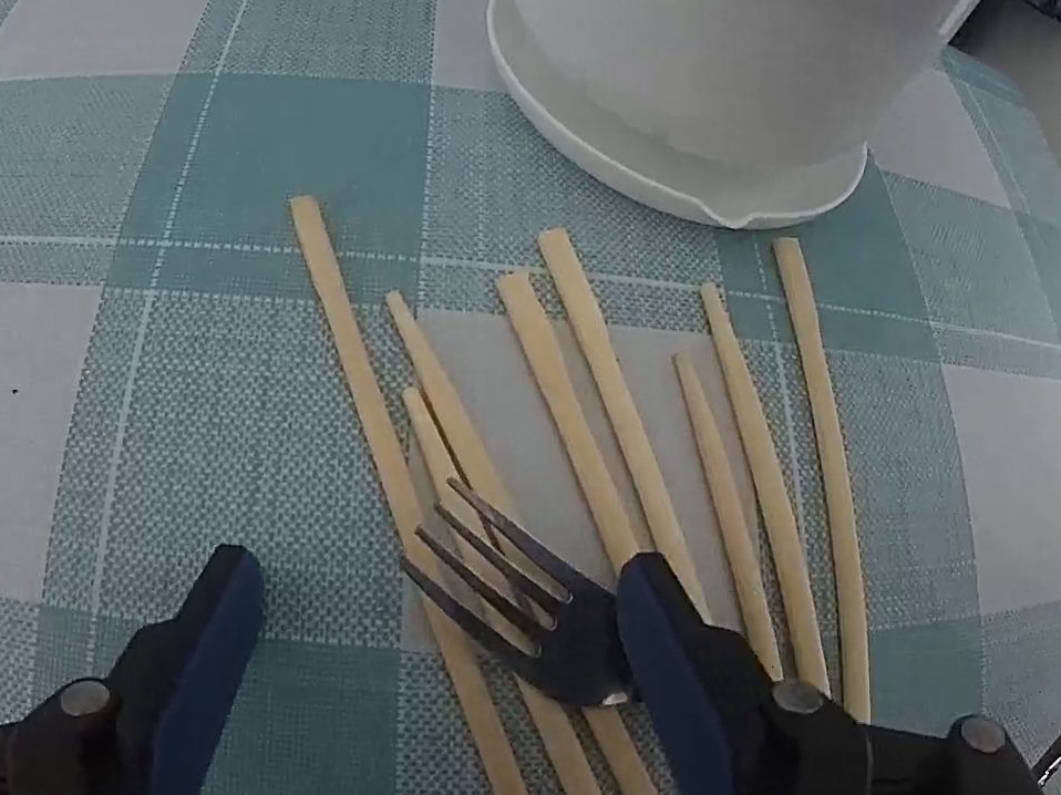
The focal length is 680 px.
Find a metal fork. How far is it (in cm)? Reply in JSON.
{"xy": [560, 642], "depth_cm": 11.8}
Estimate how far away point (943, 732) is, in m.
0.115
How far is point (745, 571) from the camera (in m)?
0.126
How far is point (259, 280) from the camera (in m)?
0.144
